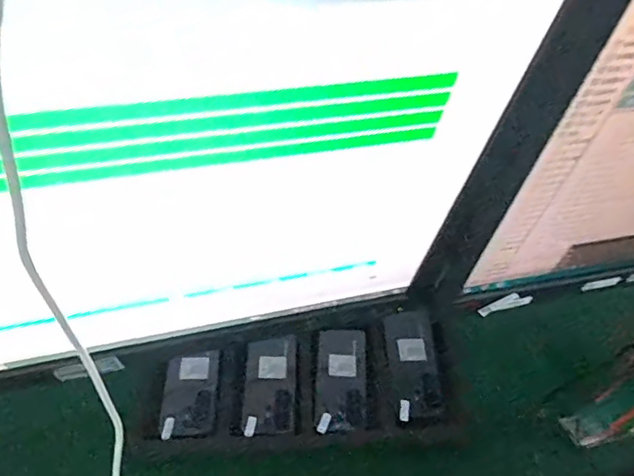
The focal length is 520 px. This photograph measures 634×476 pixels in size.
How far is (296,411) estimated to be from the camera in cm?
76.8

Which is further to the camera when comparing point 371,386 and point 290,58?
point 371,386

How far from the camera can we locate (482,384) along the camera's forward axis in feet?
2.59

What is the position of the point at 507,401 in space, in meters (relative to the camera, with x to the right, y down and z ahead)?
(0.283, 0.244, 0.776)

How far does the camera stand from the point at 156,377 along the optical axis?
0.77 metres

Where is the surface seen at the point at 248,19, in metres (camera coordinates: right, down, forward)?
(-0.027, -0.085, 0.203)

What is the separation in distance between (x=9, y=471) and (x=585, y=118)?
688mm

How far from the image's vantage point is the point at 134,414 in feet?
2.39

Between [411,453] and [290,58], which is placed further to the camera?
[411,453]

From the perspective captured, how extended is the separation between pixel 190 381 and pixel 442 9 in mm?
687

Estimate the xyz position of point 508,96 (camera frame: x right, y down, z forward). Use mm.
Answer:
(82, -60, 222)

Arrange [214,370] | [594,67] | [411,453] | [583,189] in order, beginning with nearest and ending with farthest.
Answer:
[594,67] < [583,189] < [411,453] < [214,370]

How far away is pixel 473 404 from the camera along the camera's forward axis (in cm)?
78.4

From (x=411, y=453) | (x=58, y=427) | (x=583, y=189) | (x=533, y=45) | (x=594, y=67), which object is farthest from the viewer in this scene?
(x=411, y=453)

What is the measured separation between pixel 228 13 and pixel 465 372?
71.5cm

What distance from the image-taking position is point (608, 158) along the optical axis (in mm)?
281

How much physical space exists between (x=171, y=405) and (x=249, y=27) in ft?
2.17

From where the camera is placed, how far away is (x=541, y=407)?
766 millimetres

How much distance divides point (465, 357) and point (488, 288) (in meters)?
0.46

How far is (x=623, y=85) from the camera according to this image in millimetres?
234

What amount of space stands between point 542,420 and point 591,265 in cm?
47.5

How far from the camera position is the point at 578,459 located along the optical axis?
0.75 metres

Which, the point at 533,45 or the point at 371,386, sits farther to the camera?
the point at 371,386
